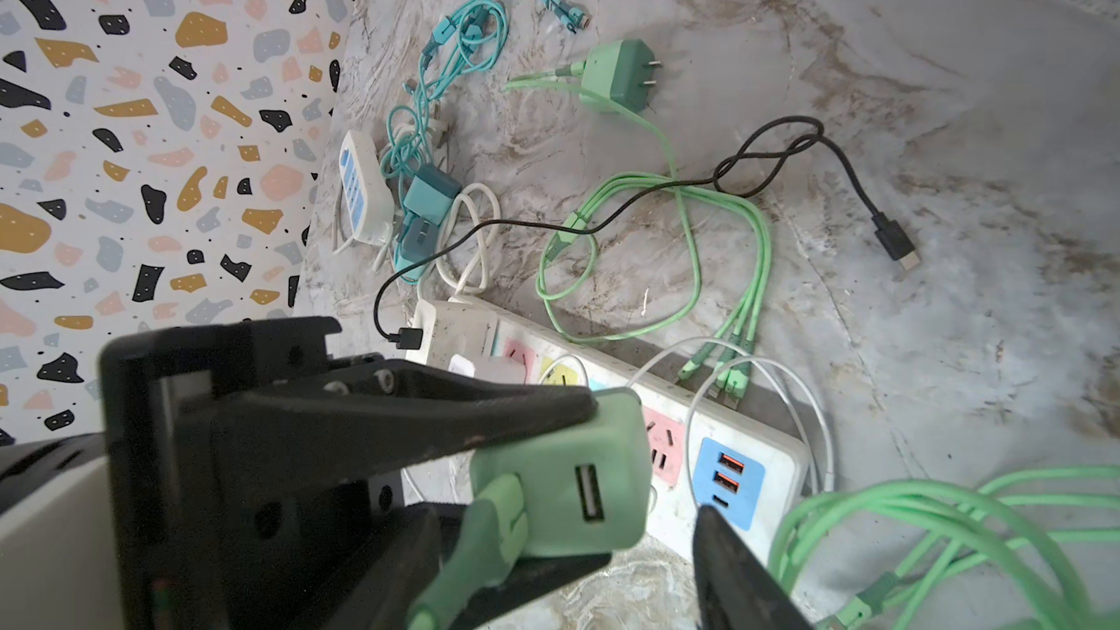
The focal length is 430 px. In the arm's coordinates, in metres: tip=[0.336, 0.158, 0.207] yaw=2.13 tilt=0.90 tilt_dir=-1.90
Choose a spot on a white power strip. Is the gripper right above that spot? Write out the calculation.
White power strip: at (527, 342)
Spot straight below the gripper: (573, 528)
Error right in the picture ≈ -0.166 m
Error up in the picture ≈ 0.053 m
Picture right, in the arm's axes = (cos(yaw), sin(yaw)) = (cos(2.13), sin(2.13)) = (-0.531, 0.848)
Picture up, in the arm's axes = (-sin(yaw), cos(yaw)) = (-0.848, -0.531)
Move = error right × picture right + error up × picture up = -0.166 × (-0.531, 0.848) + 0.053 × (-0.848, -0.531) = (0.043, -0.169) m
Goal = tip + move = (0.336, 0.158) + (0.043, -0.169) = (0.379, -0.011) m
Length of the move = √(0.043² + (-0.169)²) = 0.174 m
Lined up (within 0.02 m)? 0.174 ≥ 0.02, so no
